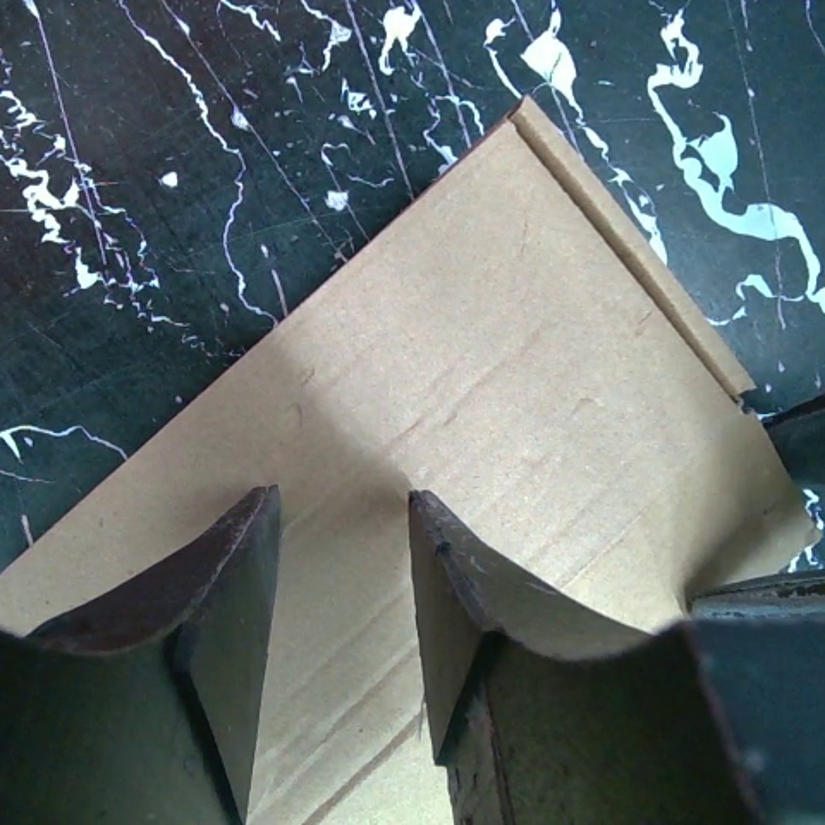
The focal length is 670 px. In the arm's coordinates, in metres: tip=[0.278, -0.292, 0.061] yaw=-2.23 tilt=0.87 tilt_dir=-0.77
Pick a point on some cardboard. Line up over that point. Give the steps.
Cardboard: at (507, 360)
Going straight down, the gripper lands at: (342, 504)
Offset right in the picture ≈ 0.038 m
Offset up in the picture ≈ 0.033 m
Picture right, in the arm's axes = (cos(yaw), sin(yaw)) = (cos(-2.23), sin(-2.23)) = (-0.612, -0.790)
Picture up, in the arm's axes = (-sin(yaw), cos(yaw)) = (0.790, -0.612)
Move = offset right × picture right + offset up × picture up = 0.038 × (-0.612, -0.790) + 0.033 × (0.790, -0.612) = (0.003, -0.050) m
Goal = tip + move = (0.278, -0.292) + (0.003, -0.050) = (0.281, -0.342) m
Distance to move = √(0.003² + (-0.050)²) = 0.050 m
Lined up before moving (within 0.02 m)? 0.050 ≥ 0.02, so no
